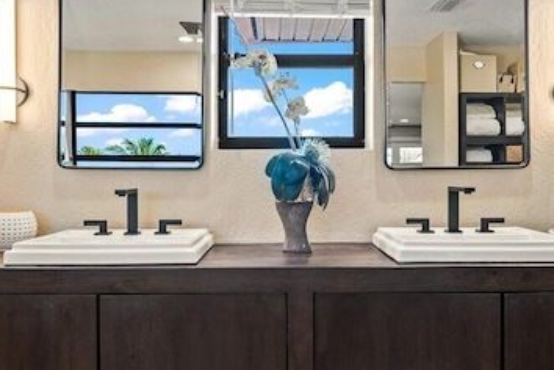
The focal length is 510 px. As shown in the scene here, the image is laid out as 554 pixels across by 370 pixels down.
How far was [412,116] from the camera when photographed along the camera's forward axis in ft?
5.99

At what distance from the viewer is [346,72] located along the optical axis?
185cm

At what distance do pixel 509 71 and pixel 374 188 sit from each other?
61 centimetres

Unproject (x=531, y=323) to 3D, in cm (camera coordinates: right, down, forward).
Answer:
(64, 35, 133)

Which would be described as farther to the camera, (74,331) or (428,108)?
(428,108)

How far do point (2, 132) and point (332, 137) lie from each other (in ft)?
3.78

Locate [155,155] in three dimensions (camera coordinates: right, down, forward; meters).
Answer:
(-0.43, -0.10, 1.77)

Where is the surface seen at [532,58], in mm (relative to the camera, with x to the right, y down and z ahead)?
(879, -433, 1862)

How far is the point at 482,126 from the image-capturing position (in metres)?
1.84

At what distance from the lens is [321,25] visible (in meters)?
1.84

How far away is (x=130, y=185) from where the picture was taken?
1771mm

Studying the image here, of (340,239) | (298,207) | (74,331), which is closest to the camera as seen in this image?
(74,331)

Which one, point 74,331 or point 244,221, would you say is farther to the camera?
point 244,221

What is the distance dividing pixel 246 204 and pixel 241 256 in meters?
0.34

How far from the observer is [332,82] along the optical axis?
1844 millimetres

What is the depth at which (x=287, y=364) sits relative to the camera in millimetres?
1284

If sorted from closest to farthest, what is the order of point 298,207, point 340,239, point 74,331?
point 74,331 → point 298,207 → point 340,239

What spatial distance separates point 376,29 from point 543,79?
1.98 feet

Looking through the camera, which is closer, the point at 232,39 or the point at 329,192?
the point at 329,192

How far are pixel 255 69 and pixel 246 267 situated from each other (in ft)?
2.42

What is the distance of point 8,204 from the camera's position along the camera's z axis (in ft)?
5.64

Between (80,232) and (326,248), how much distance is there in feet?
2.64

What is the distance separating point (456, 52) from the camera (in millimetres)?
1844
